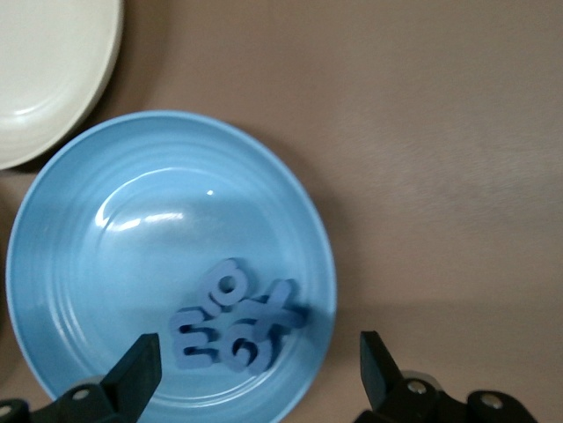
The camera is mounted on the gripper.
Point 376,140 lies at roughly 0.195 m from the camera.
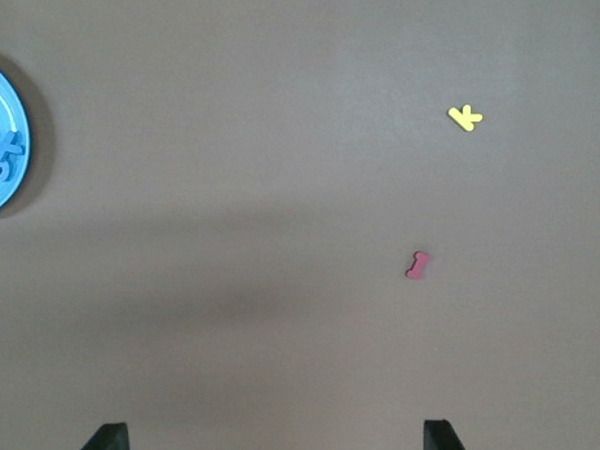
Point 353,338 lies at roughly 0.600 m from the camera.
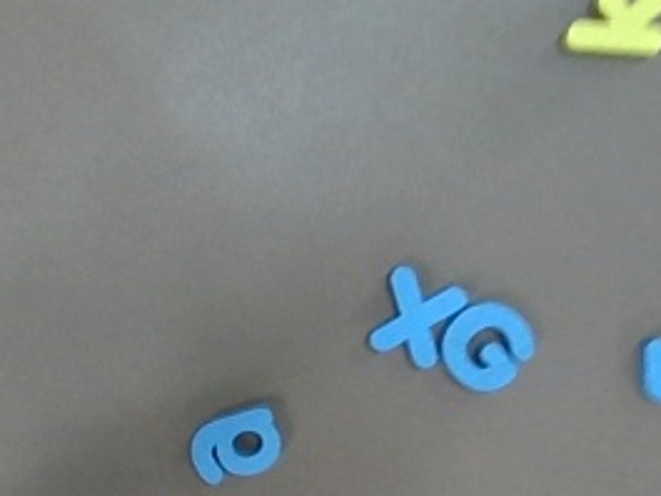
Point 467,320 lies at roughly 0.349 m from the camera.
